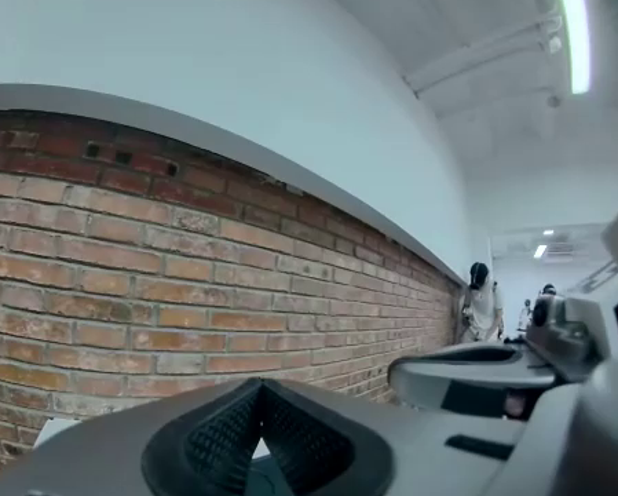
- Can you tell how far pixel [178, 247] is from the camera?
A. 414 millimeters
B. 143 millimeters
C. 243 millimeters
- A. 414 millimeters
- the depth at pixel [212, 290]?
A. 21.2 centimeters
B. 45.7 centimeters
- B. 45.7 centimeters
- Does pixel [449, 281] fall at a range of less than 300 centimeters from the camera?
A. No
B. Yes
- B. Yes
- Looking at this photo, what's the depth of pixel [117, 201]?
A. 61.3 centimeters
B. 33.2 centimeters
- B. 33.2 centimeters
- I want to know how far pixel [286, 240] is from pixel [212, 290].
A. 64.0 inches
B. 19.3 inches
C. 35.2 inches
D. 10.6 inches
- D. 10.6 inches
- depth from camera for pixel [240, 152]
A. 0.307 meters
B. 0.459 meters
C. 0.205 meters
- B. 0.459 meters
